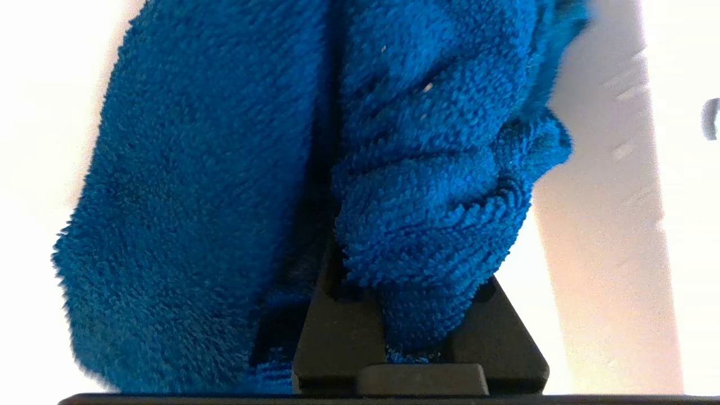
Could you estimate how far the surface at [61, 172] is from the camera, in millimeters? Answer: I'd estimate 120 mm.
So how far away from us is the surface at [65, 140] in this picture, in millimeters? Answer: I'd estimate 118 mm.
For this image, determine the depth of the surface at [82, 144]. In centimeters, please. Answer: About 12.0 cm.
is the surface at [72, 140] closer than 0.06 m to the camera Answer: No
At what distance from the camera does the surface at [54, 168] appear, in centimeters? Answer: It's roughly 11.9 cm from the lens.
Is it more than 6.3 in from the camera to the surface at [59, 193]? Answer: No
